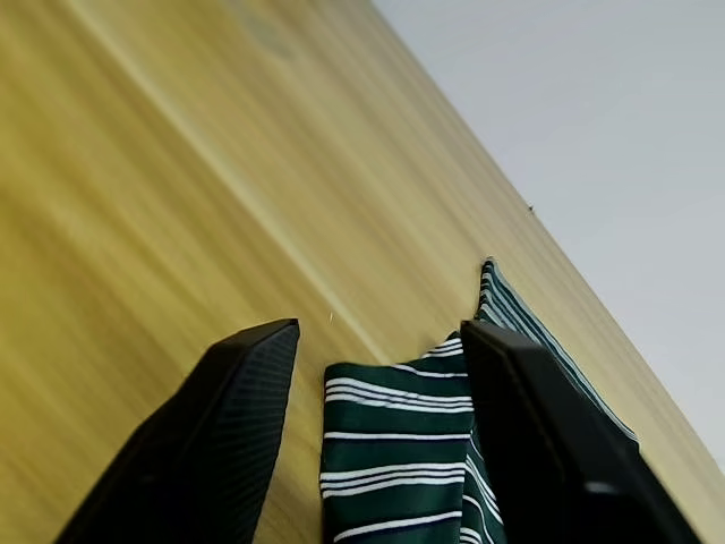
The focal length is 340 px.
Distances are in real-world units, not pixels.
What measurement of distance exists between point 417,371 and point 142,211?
0.507 ft

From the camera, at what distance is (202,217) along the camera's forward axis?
15.7 centimetres

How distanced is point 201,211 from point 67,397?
0.091 meters

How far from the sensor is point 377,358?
0.192 m

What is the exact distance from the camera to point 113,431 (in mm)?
101

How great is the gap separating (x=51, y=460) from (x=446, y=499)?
151 mm

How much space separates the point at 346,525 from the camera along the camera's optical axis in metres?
0.131

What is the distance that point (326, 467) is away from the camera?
0.456 ft

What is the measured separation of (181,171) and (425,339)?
172 millimetres

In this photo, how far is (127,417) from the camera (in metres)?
0.105

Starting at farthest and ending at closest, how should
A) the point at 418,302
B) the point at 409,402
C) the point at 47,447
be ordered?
the point at 418,302 > the point at 409,402 > the point at 47,447

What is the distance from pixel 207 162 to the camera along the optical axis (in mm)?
175

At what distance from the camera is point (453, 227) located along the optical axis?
380 mm

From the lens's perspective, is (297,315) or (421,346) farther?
(421,346)

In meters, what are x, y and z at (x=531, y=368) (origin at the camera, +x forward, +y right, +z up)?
(0.064, 0.031, -0.014)

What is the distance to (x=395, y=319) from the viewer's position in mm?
223

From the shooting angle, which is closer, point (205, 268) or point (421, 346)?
point (205, 268)

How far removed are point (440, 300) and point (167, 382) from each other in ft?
0.684

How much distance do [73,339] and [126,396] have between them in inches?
0.92

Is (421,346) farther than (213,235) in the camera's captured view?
Yes

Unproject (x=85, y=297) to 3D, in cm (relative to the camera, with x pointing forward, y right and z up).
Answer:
(11.2, -9.2, -0.1)

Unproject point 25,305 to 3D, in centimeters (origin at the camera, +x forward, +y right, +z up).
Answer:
(10.0, -10.1, -0.3)

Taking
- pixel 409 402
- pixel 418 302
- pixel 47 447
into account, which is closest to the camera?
pixel 47 447
